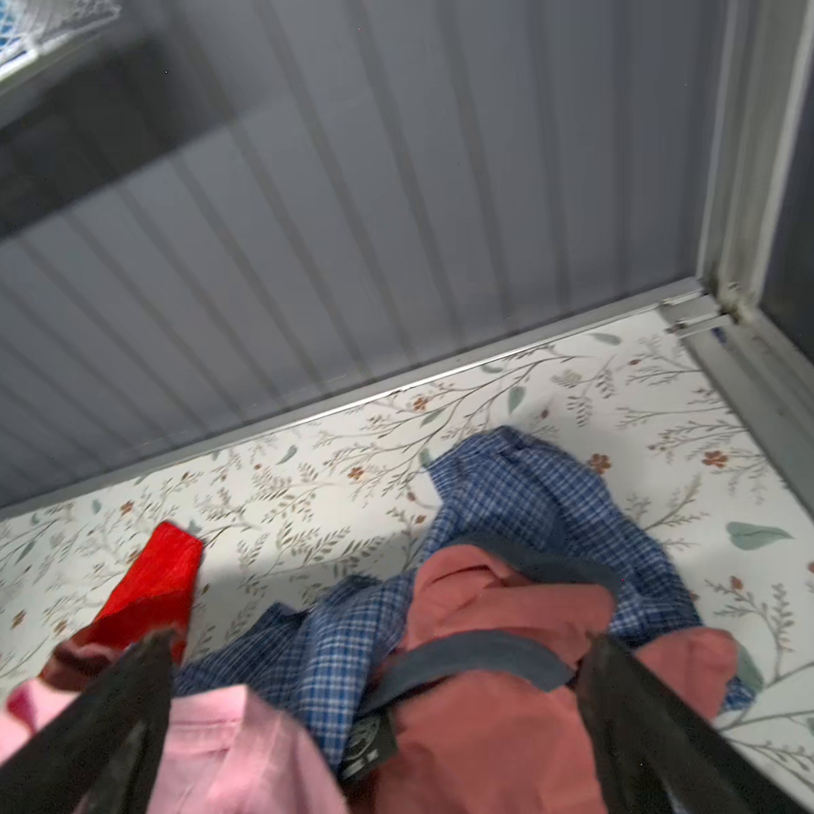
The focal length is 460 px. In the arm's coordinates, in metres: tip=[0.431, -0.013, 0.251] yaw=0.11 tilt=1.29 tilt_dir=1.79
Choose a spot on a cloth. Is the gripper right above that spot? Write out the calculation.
Cloth: at (241, 758)
Where the gripper would land: (508, 787)
Gap right in the picture ≈ -0.099 m
Gap up in the picture ≈ 0.007 m
Picture right, in the arm's axes = (cos(yaw), sin(yaw)) = (cos(0.11), sin(0.11)) = (0.994, 0.110)
Picture up, in the arm's axes = (-sin(yaw), cos(yaw)) = (-0.110, 0.994)
Move = gap right × picture right + gap up × picture up = -0.099 × (0.994, 0.110) + 0.007 × (-0.110, 0.994) = (-0.099, -0.004) m
New position = tip + move = (0.431, -0.013) + (-0.099, -0.004) = (0.332, -0.017) m
Distance to move = √((-0.099)² + (-0.004)²) = 0.099 m
Lined up (within 0.02 m)? 0.099 ≥ 0.02, so no
